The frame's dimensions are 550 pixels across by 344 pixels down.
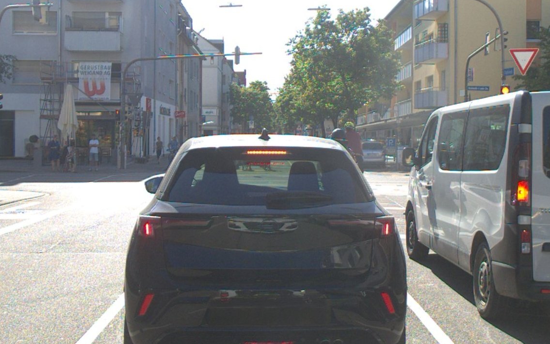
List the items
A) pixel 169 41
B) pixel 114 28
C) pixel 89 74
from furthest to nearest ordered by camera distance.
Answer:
pixel 169 41
pixel 114 28
pixel 89 74

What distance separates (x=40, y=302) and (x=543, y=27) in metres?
44.4

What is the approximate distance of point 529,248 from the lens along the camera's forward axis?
6.23 meters

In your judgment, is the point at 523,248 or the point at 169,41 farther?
the point at 169,41

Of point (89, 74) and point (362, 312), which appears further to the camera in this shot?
point (89, 74)

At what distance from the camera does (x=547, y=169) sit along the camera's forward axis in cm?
620

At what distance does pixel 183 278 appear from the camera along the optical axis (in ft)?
15.1

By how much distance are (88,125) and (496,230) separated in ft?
154

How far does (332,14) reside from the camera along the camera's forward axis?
57.1m

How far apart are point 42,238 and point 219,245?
859 cm

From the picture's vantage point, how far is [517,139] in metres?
6.48

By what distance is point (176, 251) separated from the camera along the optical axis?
4.63 meters

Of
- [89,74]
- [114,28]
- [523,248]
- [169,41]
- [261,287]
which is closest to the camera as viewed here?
[261,287]

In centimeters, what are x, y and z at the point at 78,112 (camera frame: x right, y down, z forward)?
(-1246, -362, 4975)

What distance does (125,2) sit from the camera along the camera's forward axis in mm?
46482

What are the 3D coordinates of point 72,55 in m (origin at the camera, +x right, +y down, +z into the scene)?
(-12.10, -6.61, 46.61)

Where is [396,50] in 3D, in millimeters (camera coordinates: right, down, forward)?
(10595, -10102, 68000)

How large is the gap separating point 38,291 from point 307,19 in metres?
51.0

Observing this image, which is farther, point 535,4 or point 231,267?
point 535,4

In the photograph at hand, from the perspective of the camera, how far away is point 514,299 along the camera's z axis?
6.79m

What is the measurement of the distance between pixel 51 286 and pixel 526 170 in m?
4.96

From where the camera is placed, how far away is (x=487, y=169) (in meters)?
7.03

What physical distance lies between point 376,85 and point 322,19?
6.26m
